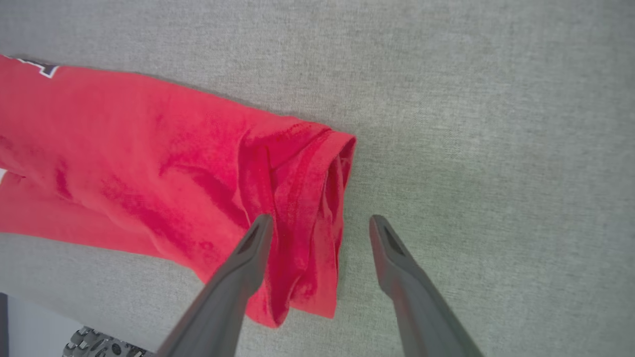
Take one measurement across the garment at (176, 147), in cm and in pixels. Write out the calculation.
Actual size ≈ 12.6 cm
Edge pixels: (147, 254), (193, 89)
Size in the image = √((193 − 147)² + (254 − 89)²) = 171 px
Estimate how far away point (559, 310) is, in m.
0.133
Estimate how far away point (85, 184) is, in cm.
18.3
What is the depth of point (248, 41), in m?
0.155
